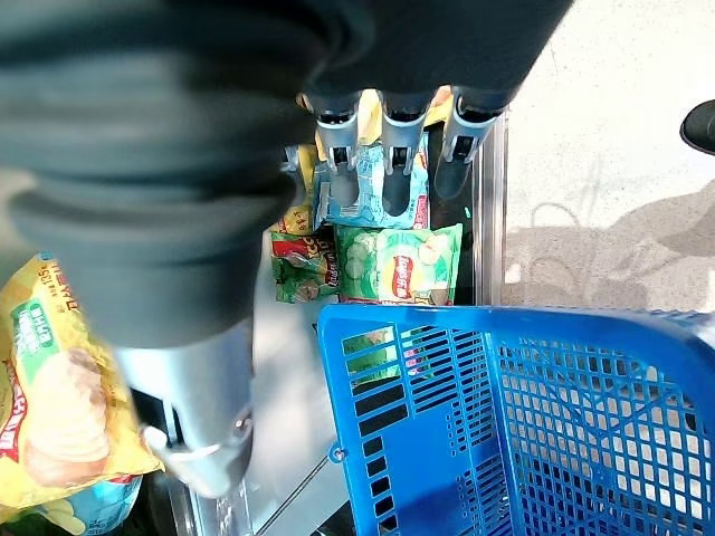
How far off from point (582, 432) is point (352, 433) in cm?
22.4

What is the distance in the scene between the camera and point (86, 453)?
0.280 metres

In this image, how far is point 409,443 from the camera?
15.30 inches

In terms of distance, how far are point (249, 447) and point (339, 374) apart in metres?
0.272

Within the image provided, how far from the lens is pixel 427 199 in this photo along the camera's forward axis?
0.637 metres

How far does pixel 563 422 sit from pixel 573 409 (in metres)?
0.018

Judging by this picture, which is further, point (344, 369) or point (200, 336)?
point (344, 369)

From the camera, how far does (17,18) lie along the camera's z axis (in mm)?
37

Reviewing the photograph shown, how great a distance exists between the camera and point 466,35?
0.221 feet

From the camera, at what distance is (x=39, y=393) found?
27.1cm

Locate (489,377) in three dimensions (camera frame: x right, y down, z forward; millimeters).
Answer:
(182, 113, 431)

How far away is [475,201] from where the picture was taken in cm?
69.2

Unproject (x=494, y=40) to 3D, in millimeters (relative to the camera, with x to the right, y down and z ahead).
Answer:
(31, -49, 70)

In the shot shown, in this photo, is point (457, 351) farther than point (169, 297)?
Yes

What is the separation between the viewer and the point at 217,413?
0.265ft

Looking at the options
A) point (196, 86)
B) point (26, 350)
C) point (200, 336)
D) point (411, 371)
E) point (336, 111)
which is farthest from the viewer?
point (411, 371)

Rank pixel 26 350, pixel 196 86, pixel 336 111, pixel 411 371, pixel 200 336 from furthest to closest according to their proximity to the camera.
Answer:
pixel 411 371 → pixel 26 350 → pixel 336 111 → pixel 200 336 → pixel 196 86

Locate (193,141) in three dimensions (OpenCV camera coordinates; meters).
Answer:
(-0.020, -0.020, 0.049)

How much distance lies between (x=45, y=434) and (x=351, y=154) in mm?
308

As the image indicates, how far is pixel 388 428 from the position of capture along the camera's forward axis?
381 millimetres

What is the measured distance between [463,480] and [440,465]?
1.56 inches

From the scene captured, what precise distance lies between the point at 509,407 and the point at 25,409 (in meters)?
0.475

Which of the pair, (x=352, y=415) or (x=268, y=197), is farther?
(x=352, y=415)
